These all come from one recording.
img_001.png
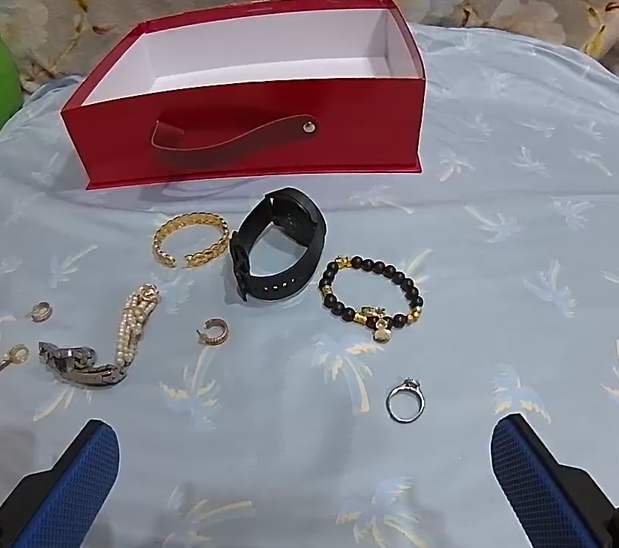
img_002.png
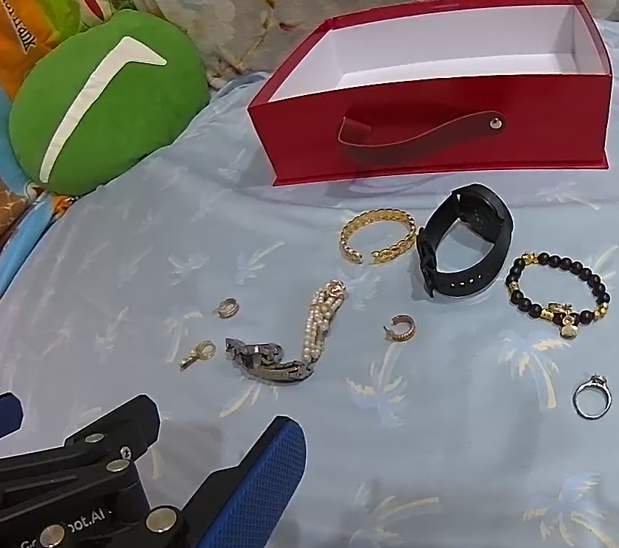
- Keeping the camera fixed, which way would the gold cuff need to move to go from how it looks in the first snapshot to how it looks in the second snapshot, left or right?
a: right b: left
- a
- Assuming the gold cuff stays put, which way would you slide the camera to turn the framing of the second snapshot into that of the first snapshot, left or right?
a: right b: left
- a
